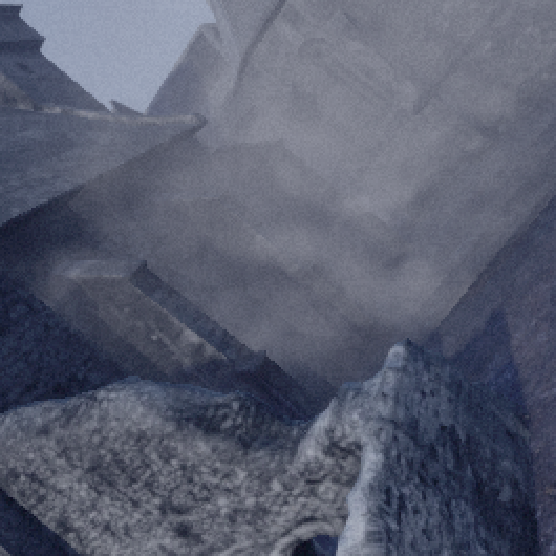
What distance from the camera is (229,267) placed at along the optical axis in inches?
593

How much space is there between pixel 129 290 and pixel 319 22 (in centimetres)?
1303

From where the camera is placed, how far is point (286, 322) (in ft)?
48.9

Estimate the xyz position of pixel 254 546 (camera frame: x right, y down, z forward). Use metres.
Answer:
(-0.26, 2.71, 7.16)

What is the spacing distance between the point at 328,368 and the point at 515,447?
7.59 meters

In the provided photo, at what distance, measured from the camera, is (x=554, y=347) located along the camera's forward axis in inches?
330

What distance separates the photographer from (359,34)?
19026 millimetres

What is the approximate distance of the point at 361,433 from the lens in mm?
6075

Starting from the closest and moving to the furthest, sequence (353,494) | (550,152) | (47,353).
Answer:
(353,494) < (47,353) < (550,152)

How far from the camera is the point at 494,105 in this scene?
19773mm

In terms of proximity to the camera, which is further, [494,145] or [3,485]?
[494,145]

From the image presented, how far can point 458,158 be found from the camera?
20782mm

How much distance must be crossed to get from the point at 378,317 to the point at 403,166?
8143 mm

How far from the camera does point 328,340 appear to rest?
15.2 meters

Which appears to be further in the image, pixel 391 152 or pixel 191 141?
pixel 391 152

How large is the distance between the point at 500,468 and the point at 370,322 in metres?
8.14

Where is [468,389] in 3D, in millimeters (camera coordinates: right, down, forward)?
(2000, 1138, 7450)

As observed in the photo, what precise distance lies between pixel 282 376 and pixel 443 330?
3.09 metres

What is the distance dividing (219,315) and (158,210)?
10.0ft

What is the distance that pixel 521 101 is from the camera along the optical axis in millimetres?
19366

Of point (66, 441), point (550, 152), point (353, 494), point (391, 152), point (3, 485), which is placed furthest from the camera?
point (391, 152)

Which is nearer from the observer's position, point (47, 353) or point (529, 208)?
point (47, 353)

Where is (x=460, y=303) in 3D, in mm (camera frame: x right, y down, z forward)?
(3244, 386, 12469)
